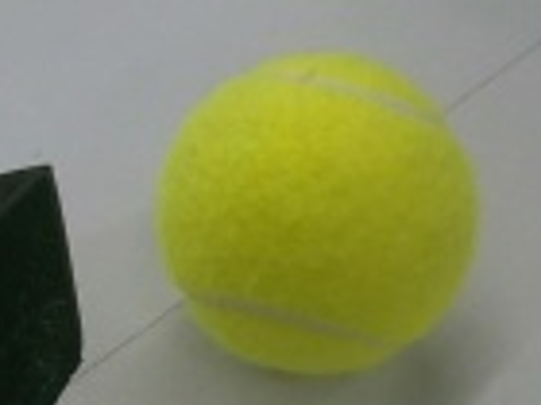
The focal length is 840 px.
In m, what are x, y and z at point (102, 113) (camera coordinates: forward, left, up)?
(0.255, 0.047, 0.025)

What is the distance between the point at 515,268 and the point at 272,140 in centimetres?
8.9

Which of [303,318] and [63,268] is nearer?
[63,268]

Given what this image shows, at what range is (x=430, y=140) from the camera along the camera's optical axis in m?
0.160

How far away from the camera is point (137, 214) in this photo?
224 millimetres

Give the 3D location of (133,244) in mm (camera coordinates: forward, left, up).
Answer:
(217, 33, -11)

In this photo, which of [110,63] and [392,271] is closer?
[392,271]

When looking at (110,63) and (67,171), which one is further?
(110,63)

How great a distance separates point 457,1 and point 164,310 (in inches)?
6.55

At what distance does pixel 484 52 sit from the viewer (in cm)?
27.7

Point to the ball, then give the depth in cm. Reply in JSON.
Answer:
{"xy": [318, 214], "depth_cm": 14.8}

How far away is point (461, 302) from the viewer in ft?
0.658

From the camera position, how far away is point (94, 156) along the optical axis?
241mm

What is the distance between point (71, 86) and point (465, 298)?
0.135 metres

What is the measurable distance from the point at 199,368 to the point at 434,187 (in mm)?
70

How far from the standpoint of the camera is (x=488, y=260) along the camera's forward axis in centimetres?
21.0

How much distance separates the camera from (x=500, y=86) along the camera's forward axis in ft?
0.868

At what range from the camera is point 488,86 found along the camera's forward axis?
0.264 metres
